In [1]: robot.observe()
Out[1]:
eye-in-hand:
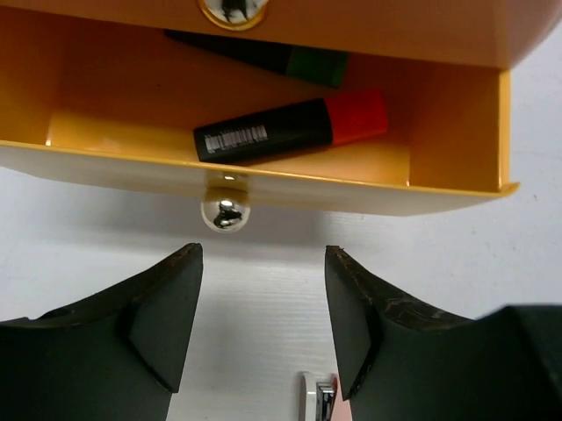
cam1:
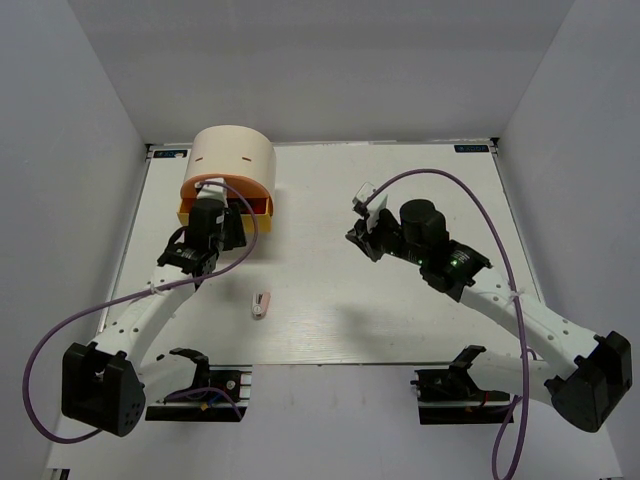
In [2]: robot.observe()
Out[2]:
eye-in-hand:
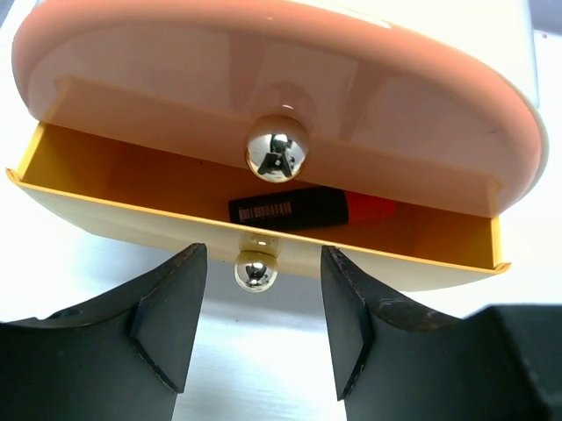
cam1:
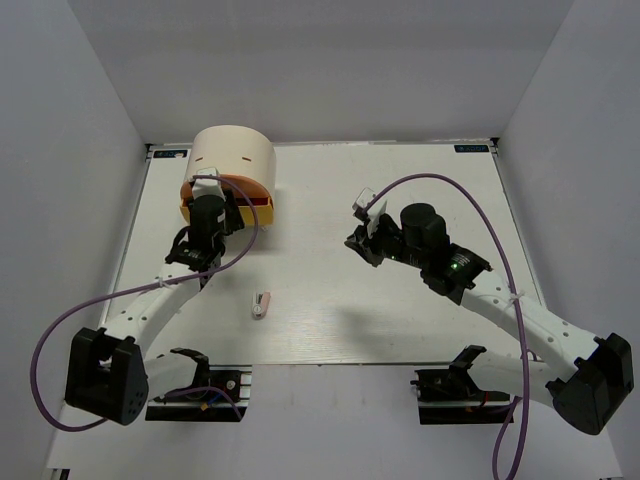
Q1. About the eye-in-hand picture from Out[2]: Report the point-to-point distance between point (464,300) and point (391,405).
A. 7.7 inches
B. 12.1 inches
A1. B

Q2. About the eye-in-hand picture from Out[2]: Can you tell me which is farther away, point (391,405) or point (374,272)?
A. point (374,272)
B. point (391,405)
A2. A

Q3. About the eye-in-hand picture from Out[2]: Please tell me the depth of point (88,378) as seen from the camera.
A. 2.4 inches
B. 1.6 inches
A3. A

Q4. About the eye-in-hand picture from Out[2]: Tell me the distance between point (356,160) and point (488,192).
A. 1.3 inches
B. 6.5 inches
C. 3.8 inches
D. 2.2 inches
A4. D

